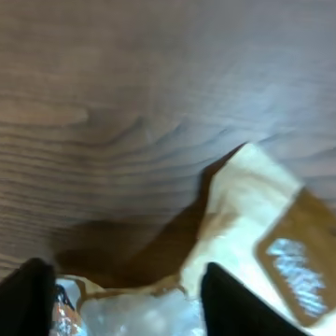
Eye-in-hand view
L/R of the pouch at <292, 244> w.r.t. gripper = Right.
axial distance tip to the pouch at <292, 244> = 0.066 m.
